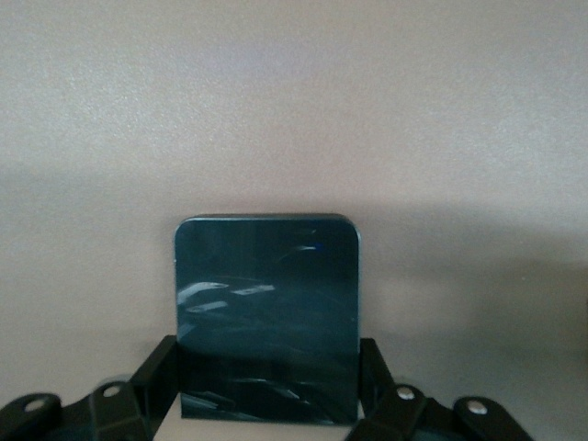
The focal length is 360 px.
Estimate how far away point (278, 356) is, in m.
0.14
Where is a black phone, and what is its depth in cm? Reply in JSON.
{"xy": [268, 282], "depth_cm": 13.9}
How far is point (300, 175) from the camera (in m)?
0.15
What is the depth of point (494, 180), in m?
0.15
